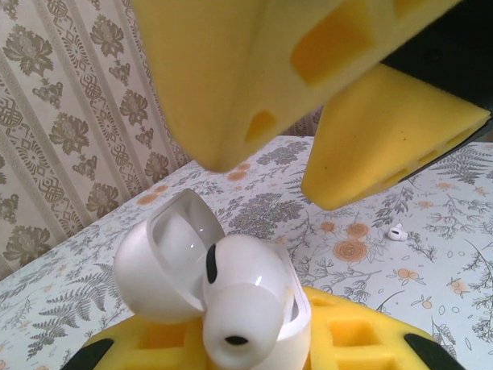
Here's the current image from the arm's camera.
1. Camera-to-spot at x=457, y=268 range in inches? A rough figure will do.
12 in
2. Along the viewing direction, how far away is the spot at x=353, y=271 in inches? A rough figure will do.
13 in
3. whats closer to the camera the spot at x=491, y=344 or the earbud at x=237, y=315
The earbud at x=237, y=315
